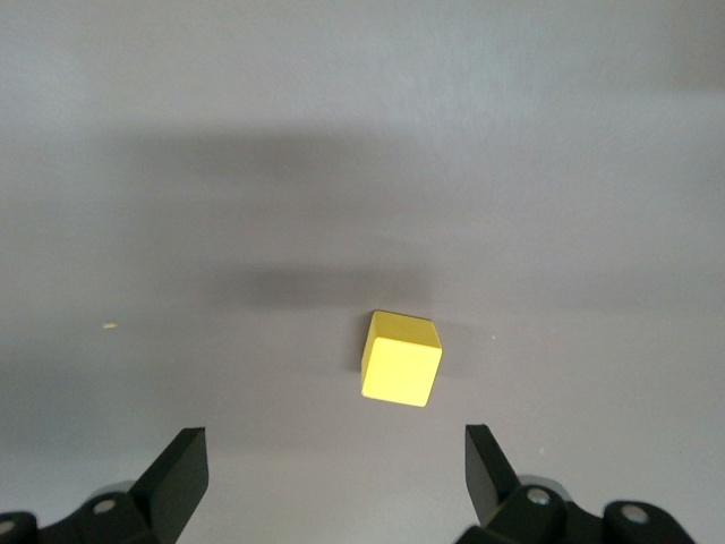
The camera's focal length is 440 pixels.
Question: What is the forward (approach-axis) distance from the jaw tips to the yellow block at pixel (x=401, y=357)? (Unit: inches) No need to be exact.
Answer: 6

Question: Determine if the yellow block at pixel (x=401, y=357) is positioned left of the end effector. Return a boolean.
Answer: false

